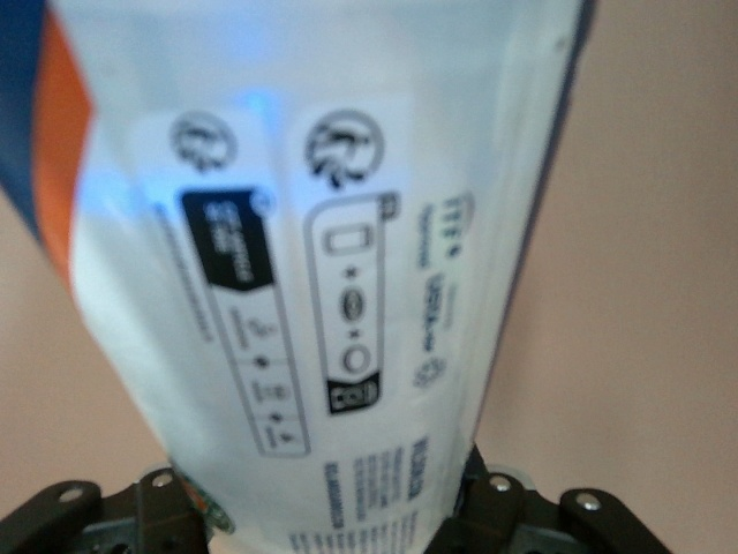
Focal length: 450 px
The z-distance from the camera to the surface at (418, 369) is 6.5cm.
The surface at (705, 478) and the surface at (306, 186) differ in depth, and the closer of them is the surface at (306, 186).
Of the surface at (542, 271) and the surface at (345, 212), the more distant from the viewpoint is the surface at (542, 271).
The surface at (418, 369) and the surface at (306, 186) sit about 3.2cm from each other.
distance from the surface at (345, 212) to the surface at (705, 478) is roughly 27.9cm
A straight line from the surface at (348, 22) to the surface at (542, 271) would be 22.3cm long.
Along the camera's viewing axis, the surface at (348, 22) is 4.1cm out.
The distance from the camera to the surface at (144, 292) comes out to 5.5cm.
